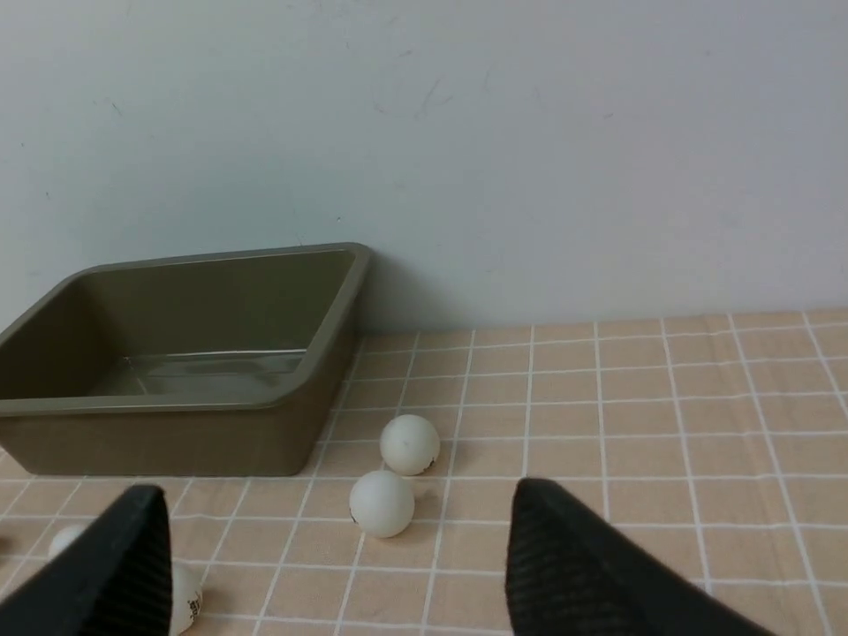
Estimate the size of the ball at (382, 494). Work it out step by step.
Real span ≈ 3.9 cm
Edges: (382, 470), (382, 537)
Span in pixels = 537 - 470 = 67 px
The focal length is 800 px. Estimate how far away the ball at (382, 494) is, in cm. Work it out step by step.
Distance = focal length × real span / span in pixels = 800 × 3.9 / 67 = 46.6 cm
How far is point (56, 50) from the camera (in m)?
0.648
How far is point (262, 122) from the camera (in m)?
0.633
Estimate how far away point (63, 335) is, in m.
0.718
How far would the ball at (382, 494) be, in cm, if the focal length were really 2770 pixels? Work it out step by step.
Distance = focal length × real span / span in pixels = 2770 × 3.9 / 67 = 161.2 cm
